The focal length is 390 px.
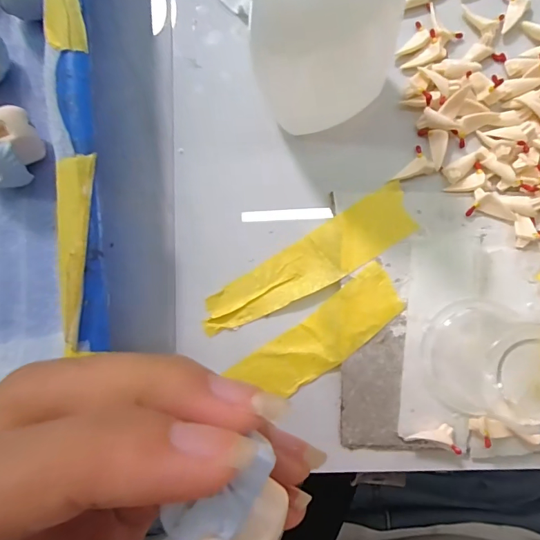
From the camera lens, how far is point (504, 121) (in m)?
0.136

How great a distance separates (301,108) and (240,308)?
2.80 inches

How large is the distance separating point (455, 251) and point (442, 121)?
0.047 metres

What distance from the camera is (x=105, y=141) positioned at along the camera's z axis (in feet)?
0.470

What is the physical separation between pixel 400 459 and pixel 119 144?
0.151 meters

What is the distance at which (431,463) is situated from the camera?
13.5 centimetres

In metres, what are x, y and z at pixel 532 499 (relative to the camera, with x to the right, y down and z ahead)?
(0.205, 0.180, 0.295)

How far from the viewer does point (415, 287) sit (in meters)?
0.133

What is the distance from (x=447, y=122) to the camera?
0.447 feet

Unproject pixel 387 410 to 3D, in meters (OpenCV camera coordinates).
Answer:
(0.041, 0.049, 0.134)

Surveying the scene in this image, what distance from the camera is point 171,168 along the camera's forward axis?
15.1cm

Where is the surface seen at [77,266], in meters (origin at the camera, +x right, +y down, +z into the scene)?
(-0.054, -0.001, 0.116)

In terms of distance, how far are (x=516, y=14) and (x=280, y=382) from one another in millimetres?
160

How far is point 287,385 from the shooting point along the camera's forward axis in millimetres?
142

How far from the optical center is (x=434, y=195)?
13.8 centimetres

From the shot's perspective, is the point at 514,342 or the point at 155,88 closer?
the point at 514,342

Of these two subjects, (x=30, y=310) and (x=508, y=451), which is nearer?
(x=508, y=451)

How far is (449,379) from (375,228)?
0.057 m

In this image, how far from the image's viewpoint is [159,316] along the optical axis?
0.471 feet

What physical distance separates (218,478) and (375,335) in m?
0.085
